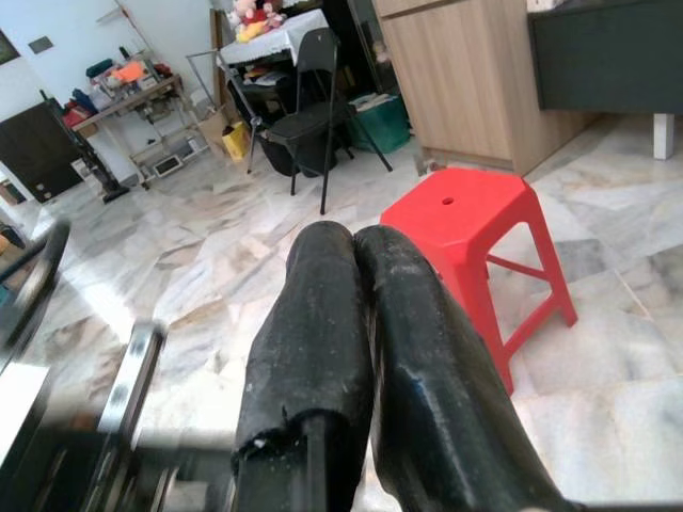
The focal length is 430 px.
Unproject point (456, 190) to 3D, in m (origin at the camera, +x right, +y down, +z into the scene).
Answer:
(0.253, -0.136, 0.963)

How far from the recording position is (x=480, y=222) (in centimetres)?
83.8

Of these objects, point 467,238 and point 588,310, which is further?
point 588,310

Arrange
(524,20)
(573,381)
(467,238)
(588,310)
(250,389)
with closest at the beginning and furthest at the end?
(250,389) → (467,238) → (573,381) → (588,310) → (524,20)

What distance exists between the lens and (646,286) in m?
1.071

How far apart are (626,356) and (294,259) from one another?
1.104 meters

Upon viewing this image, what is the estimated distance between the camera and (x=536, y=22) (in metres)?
1.392

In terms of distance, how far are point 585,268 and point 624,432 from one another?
486 millimetres

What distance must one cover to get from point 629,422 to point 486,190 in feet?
1.812

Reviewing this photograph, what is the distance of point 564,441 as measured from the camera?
86.9 cm

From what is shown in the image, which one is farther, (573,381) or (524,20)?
(524,20)

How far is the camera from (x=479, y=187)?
93.3cm

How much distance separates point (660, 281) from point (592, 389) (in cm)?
36.7

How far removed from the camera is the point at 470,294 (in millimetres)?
848

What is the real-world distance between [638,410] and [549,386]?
0.557ft

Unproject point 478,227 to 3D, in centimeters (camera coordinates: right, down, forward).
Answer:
(26.2, -4.4, 82.9)

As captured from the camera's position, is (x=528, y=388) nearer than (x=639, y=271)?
Yes

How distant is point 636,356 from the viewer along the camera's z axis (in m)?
0.949

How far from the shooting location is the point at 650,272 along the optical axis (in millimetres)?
1099

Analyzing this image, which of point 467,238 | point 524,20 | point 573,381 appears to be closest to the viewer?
point 467,238

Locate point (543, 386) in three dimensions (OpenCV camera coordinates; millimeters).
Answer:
(459, 314, 975)

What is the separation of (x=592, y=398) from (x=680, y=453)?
0.164 metres

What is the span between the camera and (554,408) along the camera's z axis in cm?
92.9
